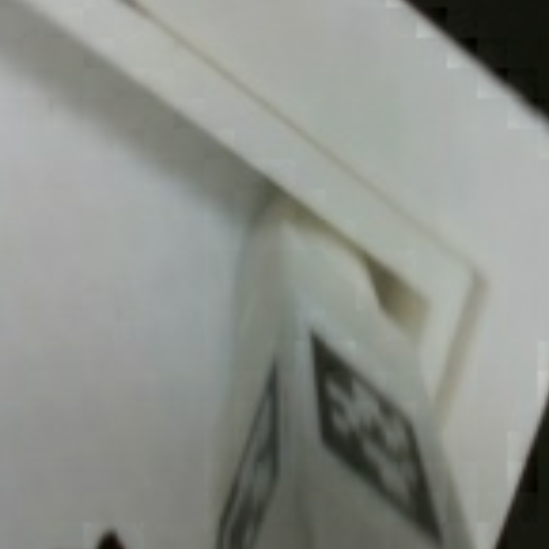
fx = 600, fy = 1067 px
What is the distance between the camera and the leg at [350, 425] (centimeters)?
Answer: About 8.2cm.
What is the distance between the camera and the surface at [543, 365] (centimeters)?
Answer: About 12.4cm.
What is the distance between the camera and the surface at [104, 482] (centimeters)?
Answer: About 15.3cm.
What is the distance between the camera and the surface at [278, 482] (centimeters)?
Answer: About 7.0cm.
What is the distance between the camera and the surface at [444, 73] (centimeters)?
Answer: About 11.1cm.
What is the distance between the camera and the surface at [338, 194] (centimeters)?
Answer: About 11.5cm.
